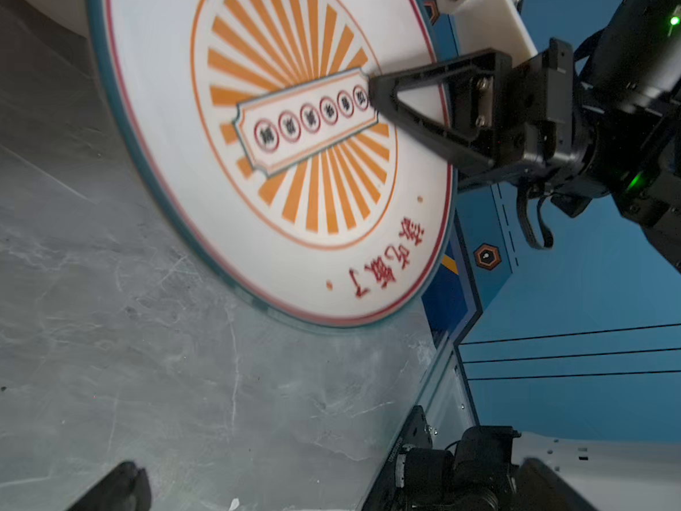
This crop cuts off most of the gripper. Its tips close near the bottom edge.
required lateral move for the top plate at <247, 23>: left
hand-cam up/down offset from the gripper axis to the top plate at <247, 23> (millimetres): up by 98
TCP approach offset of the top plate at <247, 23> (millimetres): 118
